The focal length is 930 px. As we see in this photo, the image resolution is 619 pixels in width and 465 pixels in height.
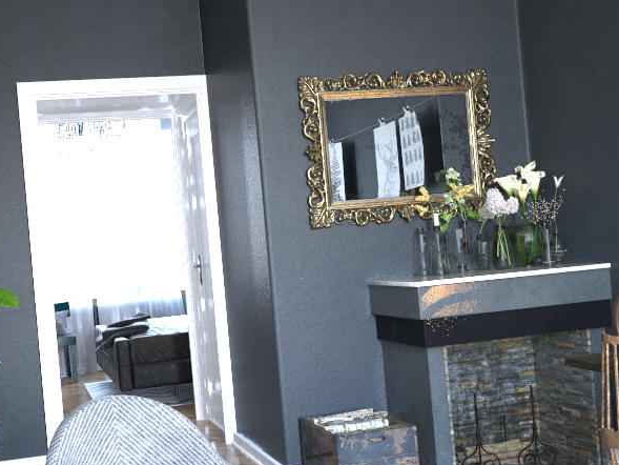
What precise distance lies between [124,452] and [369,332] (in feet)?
8.08

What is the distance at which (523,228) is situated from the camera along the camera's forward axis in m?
4.76

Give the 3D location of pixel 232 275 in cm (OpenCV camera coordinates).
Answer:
(-45, 25, 545)

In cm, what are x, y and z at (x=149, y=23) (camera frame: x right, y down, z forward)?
(-98, -128, 567)

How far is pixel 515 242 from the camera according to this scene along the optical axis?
15.6ft

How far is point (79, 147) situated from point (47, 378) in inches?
198

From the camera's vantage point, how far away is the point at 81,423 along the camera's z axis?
2.42 metres

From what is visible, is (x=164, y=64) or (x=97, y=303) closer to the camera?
(x=164, y=64)

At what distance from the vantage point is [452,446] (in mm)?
4330

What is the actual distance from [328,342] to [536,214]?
1.24 m

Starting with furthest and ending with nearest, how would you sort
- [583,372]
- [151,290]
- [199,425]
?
[151,290] → [199,425] → [583,372]

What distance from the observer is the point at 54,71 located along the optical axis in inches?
216

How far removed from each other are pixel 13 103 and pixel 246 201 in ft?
5.17

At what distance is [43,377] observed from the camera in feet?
17.6

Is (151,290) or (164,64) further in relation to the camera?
(151,290)

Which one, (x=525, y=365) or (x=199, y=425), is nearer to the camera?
(x=525, y=365)

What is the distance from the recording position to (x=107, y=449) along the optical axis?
8.05ft

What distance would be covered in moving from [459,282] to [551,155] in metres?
1.06

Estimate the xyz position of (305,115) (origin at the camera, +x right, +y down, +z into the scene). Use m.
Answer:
(-0.02, -0.59, 4.75)

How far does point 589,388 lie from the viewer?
15.0 ft

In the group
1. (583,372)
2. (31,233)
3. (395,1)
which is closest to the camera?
(583,372)

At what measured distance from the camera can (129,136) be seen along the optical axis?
10.1m

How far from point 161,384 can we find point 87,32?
2998 mm
